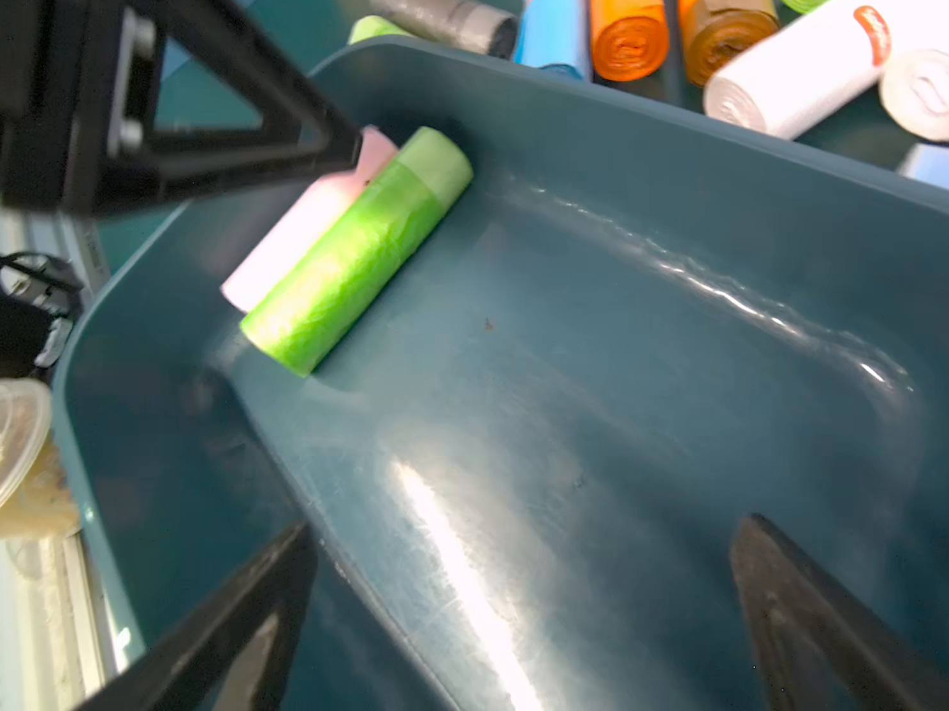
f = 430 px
> Moving a pointer leftward across the image, is the blue roll at (554, 48) reached after the orange roll at (729, 16)?
(A) no (B) yes
B
> To nest the orange roll at (729, 16) onto the green roll at (308, 311), which horizontal direction must the orange roll at (729, 16) move as the camera sees it: left or right?
(A) left (B) right
A
> After a horizontal flip of this frame, like a selfie preview, where would the green roll at (308, 311) appear: left or right?
(A) left (B) right
B
> Starting a slow upward pan at the bottom of the picture, which would a viewer see before the other: the blue roll at (554, 48) or the green roll at (308, 311)?
(A) the green roll (B) the blue roll
A
